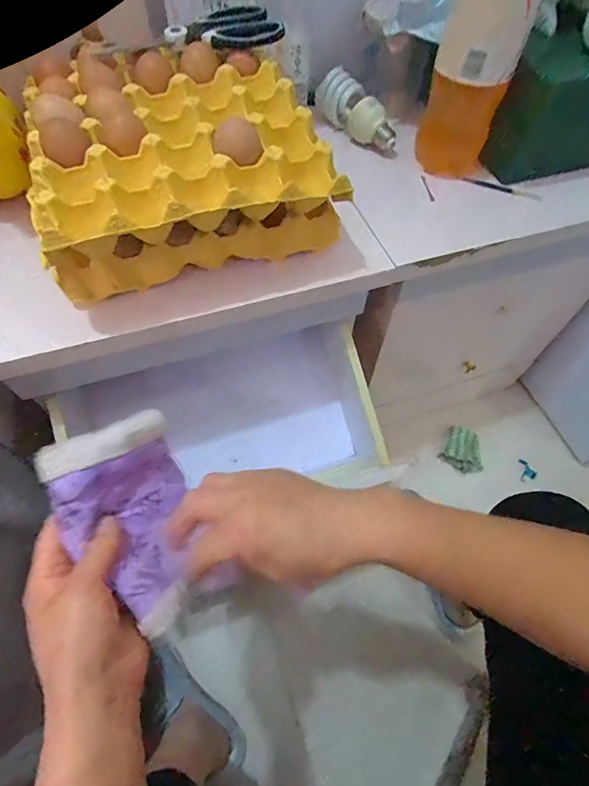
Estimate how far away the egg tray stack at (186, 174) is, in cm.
42.5
